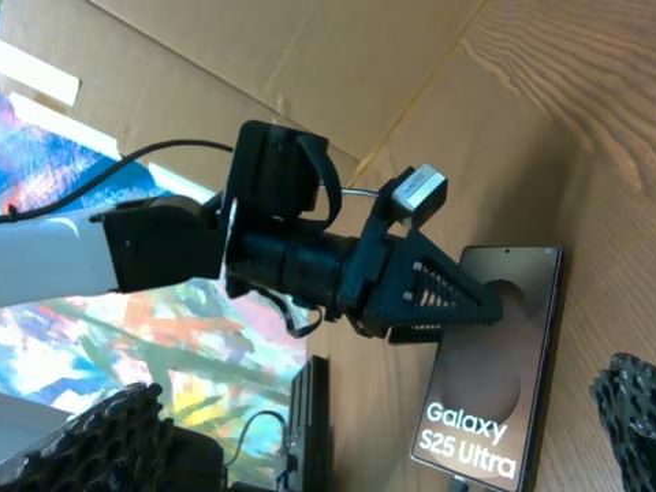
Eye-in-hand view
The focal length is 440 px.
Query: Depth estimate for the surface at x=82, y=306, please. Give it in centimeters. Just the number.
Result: 108.2
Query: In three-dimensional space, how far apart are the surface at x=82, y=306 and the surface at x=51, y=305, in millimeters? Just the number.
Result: 74
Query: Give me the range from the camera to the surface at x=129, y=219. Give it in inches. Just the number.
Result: 11.6
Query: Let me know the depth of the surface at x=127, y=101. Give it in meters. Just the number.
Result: 0.801
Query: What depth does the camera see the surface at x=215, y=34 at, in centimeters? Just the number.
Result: 72.9
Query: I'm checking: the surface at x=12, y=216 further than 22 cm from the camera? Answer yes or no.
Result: yes
